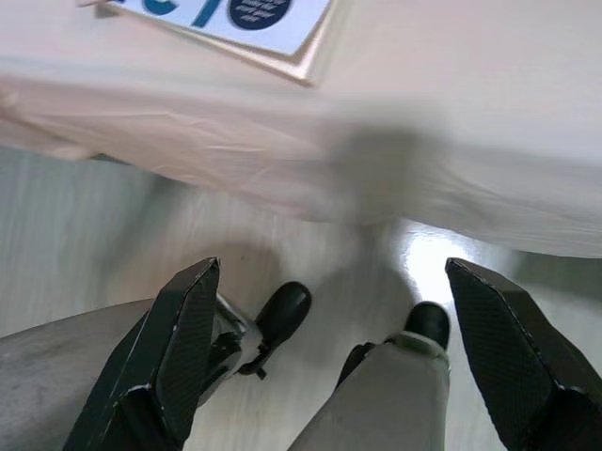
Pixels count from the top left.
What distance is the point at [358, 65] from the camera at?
around 21.6 cm
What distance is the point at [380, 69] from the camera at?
around 21.4 cm
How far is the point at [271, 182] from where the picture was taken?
around 33.8 cm
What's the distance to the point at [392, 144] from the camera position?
around 21.8 cm
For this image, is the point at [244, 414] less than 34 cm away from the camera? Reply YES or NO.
NO
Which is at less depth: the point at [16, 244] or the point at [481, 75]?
the point at [481, 75]
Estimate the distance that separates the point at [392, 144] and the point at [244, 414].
around 60.7 cm
